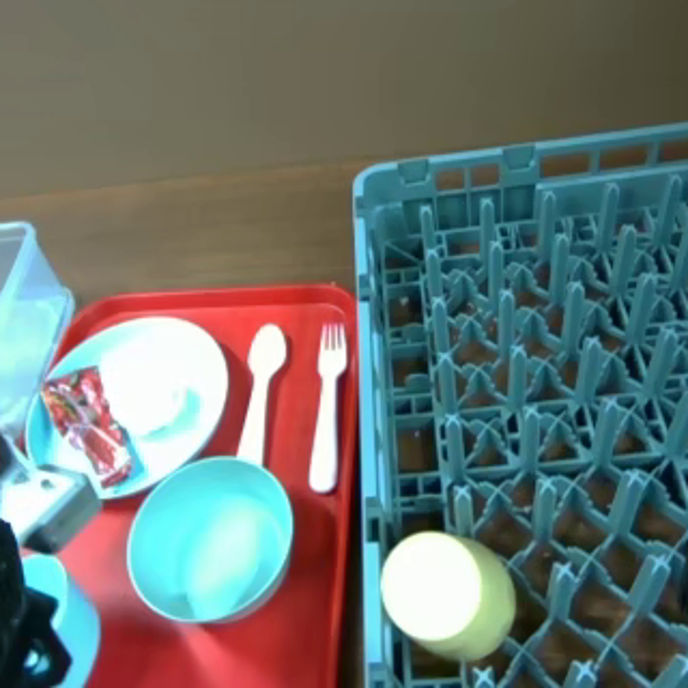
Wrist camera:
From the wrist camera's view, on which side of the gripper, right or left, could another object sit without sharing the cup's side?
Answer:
left
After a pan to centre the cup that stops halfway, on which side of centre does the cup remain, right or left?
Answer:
right
